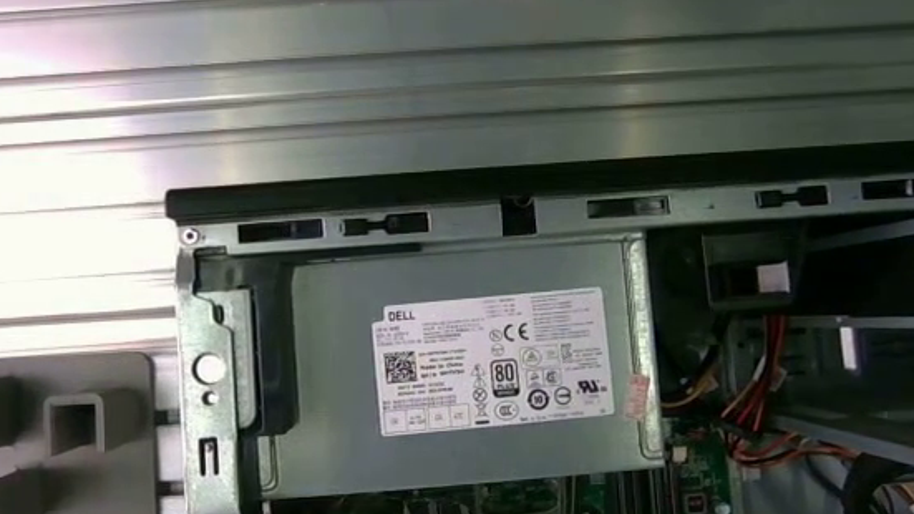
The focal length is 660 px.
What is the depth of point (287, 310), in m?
0.215
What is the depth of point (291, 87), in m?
0.384
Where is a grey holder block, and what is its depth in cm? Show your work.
Pixel: (103, 420)
Opposite edges: (45, 427), (142, 417)
Apparent size = sqrt((142 - 45)^2 + (427 - 417)^2) = 98 px
True size ≈ 5.1 cm
Depth = focal length * true size / apparent size = 660 * 5.1 / 98 = 34.3 cm
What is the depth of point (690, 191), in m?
0.212
